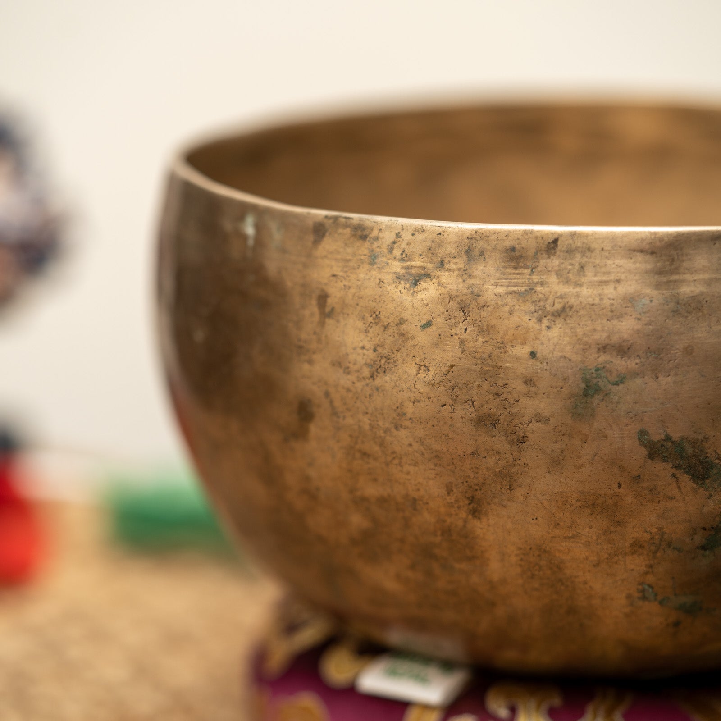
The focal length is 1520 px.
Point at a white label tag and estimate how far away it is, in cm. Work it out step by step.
Pixel: (413, 678)
Edge pixels: (358, 676), (467, 683)
Apparent size = sqrt((467 - 358)^2 + (683 - 676)^2) = 109 px
True size: about 2.0 cm
Distance = focal length * true size / apparent size = 1520 * 2.0 / 109 = 27.9 cm
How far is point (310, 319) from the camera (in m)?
0.24
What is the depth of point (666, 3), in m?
0.40
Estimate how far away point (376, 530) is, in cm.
25.0
